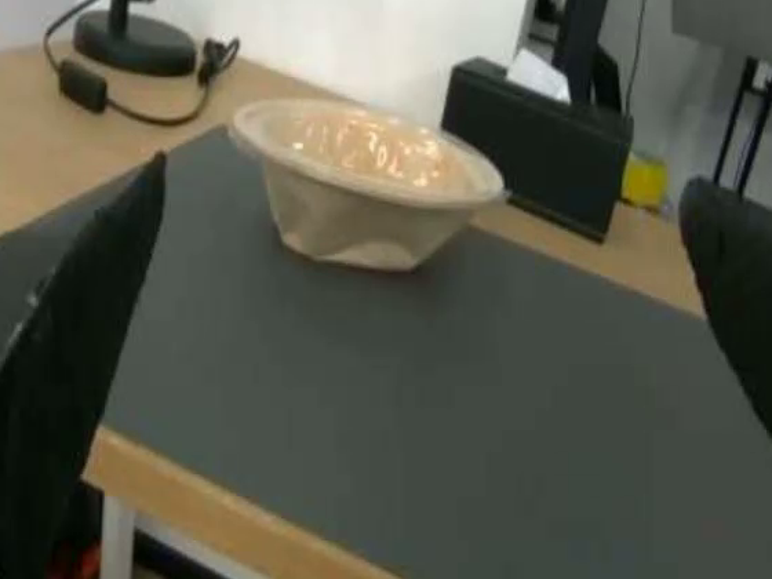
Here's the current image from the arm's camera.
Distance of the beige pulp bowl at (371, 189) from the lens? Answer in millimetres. 453 millimetres.
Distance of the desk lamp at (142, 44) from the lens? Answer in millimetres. 790 millimetres.
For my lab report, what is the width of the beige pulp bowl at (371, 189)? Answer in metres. 0.16 metres.
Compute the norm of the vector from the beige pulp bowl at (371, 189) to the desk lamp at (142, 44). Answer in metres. 0.45 metres.
